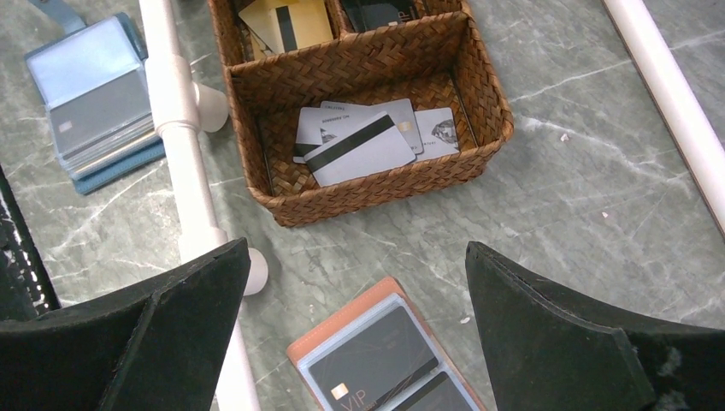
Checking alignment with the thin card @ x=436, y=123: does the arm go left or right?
right
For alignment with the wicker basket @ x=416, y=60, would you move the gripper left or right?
right
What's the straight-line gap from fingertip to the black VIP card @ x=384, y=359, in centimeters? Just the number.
17.0
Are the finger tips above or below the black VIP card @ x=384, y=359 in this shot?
Above
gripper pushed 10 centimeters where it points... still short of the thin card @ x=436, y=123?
Yes
